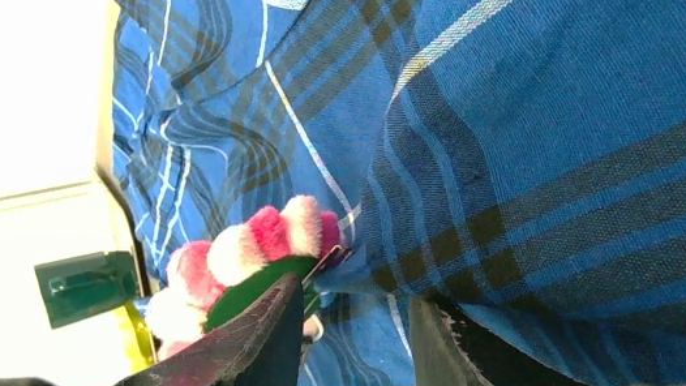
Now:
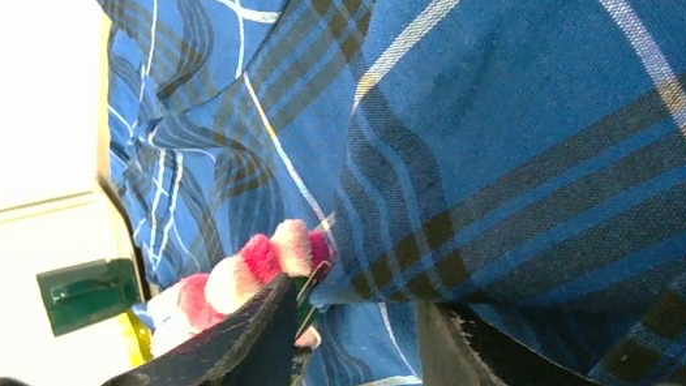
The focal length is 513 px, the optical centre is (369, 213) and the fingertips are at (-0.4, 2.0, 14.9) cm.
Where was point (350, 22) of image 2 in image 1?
[383, 8]
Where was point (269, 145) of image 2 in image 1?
[291, 135]
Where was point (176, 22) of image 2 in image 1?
[192, 12]
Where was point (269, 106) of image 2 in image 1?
[295, 94]
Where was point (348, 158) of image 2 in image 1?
[386, 143]
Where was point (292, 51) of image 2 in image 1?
[321, 38]
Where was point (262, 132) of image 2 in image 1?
[284, 122]
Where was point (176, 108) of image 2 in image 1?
[192, 98]
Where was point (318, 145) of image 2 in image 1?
[348, 134]
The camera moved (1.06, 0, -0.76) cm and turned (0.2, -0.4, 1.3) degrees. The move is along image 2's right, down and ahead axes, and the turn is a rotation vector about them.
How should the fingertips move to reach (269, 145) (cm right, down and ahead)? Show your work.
Same point in image 1: (291, 135)
Lens distortion: small
With the camera's turn undone = (291, 135) rotated by (-0.2, 0.4, -1.3) degrees = (293, 139)
Parallax in x = 293 - 269 = 24 px
Pixels from centre = 293 - 369 = -76 px
Depth = (focal length × move right - pixels from centre × move ahead) / parallax = (513 × 1.06 - (-76) × (-0.76)) / 24 = (543.78 - 57.76) / 24 = 486.02 / 24 = 20.3 cm
Right of the camera = (x - centre x) × depth / focal length = (269 - 369) × 20.3 / 513 = -4.0 cm
Down from the camera = (y - centre y) × depth / focal length = (145 - 213) × 20.3 / 513 = -2.7 cm
Offset = (right, down, depth) - fingertips = (-4.0, -2.7, 20.3) - (-0.4, 2.0, 14.9) = (-3.6, -4.7, 5.4) cm
Is that point where the fingertips would close? no
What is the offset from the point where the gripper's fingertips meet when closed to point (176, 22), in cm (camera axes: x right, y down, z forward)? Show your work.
Same point in image 1: (192, 12)
Lens distortion: small
With the camera's turn undone = (192, 12) rotated by (-0.2, 0.4, -1.3) degrees = (192, 19)
Parallax in x = 192 - 176 = 16 px
Pixels from centre = 192 - 369 = -177 px
Depth = (focal length × move right - pixels from centre × move ahead) / parallax = (513 × 1.06 - (-177) × (-0.76)) / 16 = (543.78 - 134.52) / 16 = 409.26 / 16 = 25.6 cm
Right of the camera = (x - centre x) × depth / focal length = (176 - 369) × 25.6 / 513 = -9.6 cm
Down from the camera = (y - centre y) × depth / focal length = (22 - 213) × 25.6 / 513 = -9.5 cm
Offset = (right, down, depth) - fingertips = (-9.6, -9.5, 25.6) - (-0.4, 2.0, 14.9) = (-9.2, -11.5, 10.7) cm
Is that point where the fingertips would close? no
